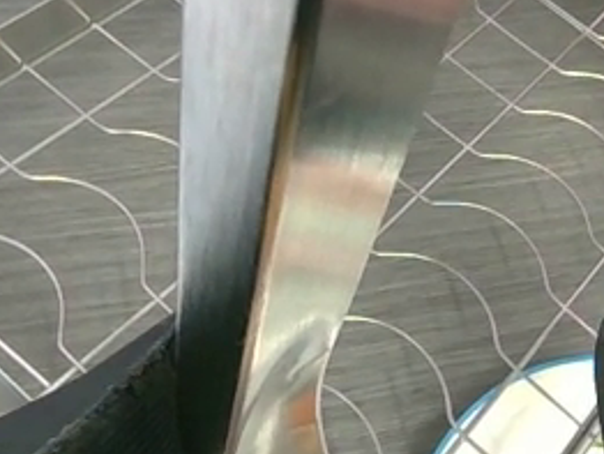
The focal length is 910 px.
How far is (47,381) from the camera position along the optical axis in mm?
349

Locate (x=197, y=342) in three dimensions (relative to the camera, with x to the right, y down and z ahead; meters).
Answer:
(-0.012, 0.013, 0.105)

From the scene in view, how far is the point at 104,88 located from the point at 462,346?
7.74 inches

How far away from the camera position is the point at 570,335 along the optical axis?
0.424 metres

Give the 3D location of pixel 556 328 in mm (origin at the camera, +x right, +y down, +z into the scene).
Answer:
(122, 49, 424)

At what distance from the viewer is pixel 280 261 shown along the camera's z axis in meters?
0.084

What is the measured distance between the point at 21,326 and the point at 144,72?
0.416 ft

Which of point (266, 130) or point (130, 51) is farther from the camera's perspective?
point (130, 51)

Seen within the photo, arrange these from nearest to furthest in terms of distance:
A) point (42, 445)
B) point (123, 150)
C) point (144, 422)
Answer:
point (42, 445)
point (144, 422)
point (123, 150)

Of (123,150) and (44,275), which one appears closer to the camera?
(44,275)

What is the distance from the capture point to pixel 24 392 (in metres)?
0.354

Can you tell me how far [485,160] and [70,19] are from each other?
211 mm

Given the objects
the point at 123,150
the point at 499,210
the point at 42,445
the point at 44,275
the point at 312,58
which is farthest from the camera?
the point at 499,210

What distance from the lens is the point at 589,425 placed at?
388 millimetres

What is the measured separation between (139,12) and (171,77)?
40 mm

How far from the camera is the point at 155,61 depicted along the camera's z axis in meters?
0.422

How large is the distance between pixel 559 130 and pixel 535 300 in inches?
4.20

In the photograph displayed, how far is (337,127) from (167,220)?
1.043 feet

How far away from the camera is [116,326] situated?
0.362 metres

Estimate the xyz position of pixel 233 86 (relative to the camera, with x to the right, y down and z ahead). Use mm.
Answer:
(-5, -11, 70)

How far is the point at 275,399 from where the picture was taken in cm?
10.8

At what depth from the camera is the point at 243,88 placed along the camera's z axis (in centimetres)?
6.9

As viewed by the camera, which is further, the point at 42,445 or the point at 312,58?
the point at 42,445
